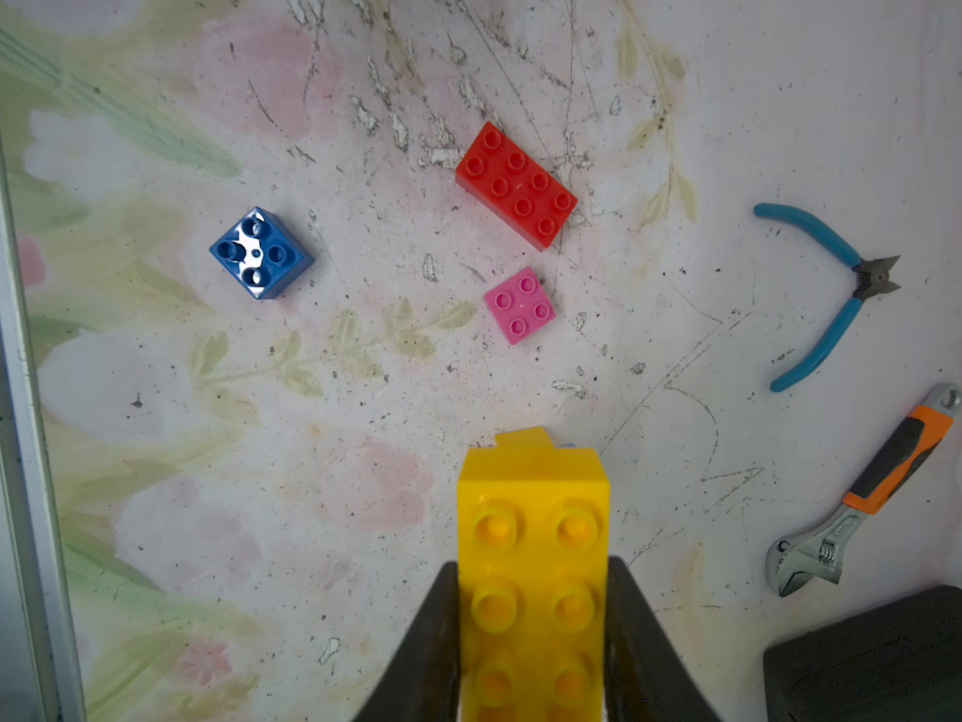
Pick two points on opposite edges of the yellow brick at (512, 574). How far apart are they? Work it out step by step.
True size ≈ 3.1 cm
Endpoints: (459, 574), (606, 574)
Size in pixels = 606 - 459 = 147 px
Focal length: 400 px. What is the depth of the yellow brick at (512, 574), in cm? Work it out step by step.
Distance = focal length × true size / size in pixels = 400 × 3.1 / 147 = 8.4 cm
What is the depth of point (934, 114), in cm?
28.5
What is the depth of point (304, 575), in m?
0.247
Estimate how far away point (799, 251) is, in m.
0.280
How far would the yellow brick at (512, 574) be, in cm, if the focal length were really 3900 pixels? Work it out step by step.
Distance = focal length × true size / size in pixels = 3900 × 3.1 / 147 = 82.2 cm
